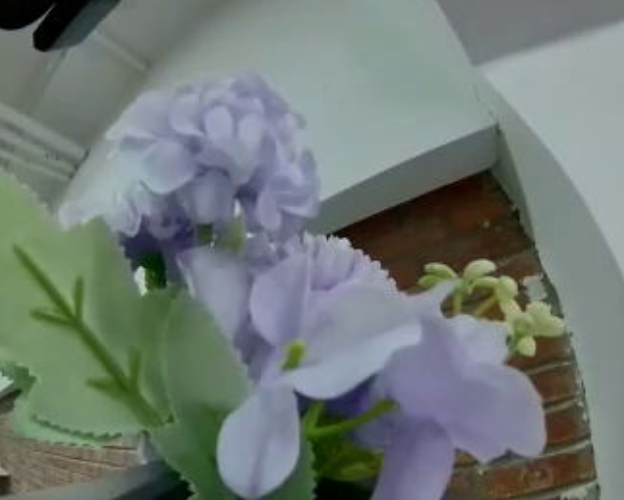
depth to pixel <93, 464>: 679 millimeters.
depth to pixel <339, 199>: 491 millimeters.
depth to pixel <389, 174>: 461 millimeters.
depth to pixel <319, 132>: 557 millimeters.
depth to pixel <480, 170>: 485 millimeters.
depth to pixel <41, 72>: 1284 millimeters.
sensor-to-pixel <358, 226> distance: 594 millimeters.
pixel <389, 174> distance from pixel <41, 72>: 2193 millimeters.
